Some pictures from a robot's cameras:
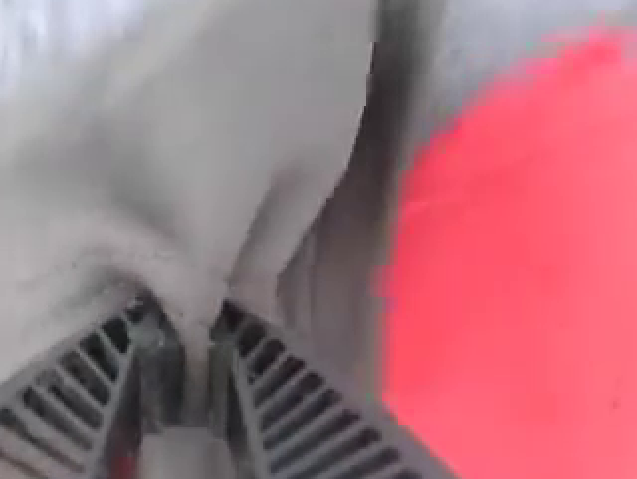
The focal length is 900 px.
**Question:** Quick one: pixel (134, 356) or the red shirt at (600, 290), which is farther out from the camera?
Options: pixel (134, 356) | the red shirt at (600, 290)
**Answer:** the red shirt at (600, 290)

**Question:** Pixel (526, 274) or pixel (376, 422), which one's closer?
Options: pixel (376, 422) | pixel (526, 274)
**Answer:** pixel (376, 422)

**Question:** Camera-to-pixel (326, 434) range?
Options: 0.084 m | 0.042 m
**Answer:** 0.084 m

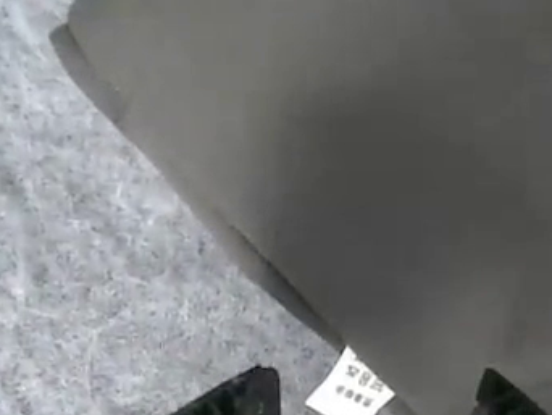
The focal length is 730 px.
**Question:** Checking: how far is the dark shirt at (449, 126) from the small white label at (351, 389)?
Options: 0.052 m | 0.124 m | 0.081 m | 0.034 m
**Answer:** 0.052 m

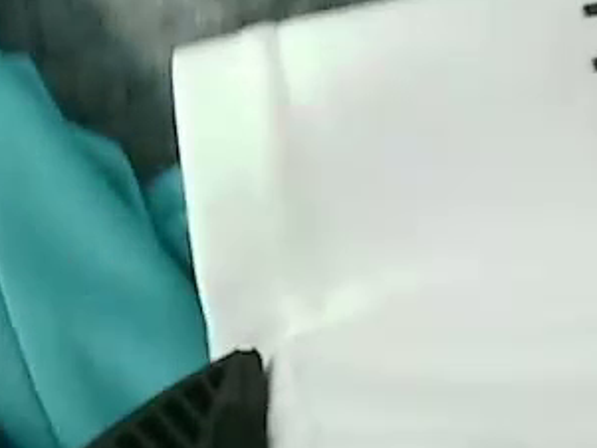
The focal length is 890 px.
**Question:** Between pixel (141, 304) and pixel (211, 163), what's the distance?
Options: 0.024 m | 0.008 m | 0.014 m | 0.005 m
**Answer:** 0.024 m

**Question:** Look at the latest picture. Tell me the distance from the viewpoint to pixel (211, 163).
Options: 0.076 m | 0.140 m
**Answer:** 0.140 m

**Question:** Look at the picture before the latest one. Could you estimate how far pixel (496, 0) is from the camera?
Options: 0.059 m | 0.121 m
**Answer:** 0.121 m

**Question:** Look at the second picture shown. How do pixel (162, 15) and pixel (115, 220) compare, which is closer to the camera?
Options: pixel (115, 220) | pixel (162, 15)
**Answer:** pixel (162, 15)

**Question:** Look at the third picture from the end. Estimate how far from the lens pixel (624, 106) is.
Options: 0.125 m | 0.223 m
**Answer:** 0.223 m

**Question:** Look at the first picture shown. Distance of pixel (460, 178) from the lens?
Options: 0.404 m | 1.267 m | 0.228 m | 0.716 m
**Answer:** 0.228 m

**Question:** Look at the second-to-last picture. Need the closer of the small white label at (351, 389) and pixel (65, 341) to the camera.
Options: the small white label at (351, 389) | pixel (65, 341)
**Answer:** the small white label at (351, 389)

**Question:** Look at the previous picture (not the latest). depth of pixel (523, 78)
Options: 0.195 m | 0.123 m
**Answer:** 0.123 m

